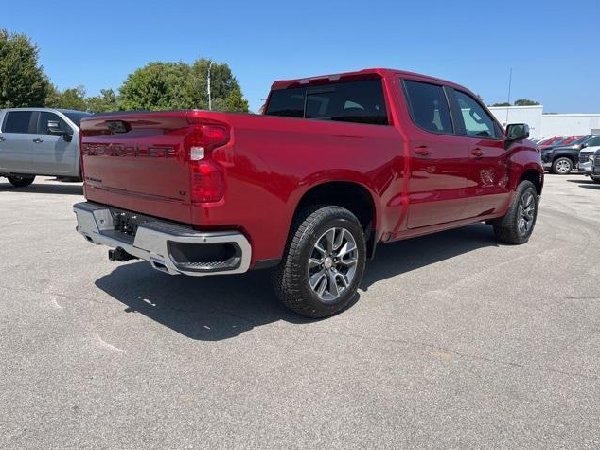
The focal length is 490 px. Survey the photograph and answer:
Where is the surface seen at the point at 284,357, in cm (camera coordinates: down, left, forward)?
(86, 10, 314)

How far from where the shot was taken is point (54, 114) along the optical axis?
11060mm

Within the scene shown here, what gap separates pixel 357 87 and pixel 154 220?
2352mm

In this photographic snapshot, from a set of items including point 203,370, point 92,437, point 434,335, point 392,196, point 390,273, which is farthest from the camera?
point 390,273

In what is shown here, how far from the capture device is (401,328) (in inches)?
143

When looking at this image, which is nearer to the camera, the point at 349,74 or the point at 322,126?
the point at 322,126

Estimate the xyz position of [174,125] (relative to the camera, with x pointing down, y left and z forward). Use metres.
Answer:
(-0.63, 0.79, 3.08)

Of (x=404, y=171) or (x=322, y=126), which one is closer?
(x=322, y=126)

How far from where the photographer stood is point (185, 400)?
104 inches

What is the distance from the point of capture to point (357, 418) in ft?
8.14

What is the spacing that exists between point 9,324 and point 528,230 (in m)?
6.18

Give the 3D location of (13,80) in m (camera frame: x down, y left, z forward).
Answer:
(-9.42, 18.63, 31.73)

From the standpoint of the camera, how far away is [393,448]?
2252mm

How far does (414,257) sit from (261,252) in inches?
118

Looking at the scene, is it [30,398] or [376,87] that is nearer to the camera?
[30,398]

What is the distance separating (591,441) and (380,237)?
91.2 inches

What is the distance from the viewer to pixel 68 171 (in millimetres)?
10926

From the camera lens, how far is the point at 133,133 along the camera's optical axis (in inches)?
137

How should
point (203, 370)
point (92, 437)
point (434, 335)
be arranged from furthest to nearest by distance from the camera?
point (434, 335) > point (203, 370) > point (92, 437)

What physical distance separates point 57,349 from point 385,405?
2.15m

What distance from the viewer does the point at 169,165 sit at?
3.15 metres

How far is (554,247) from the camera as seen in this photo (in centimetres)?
649

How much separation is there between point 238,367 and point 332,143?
67.6 inches
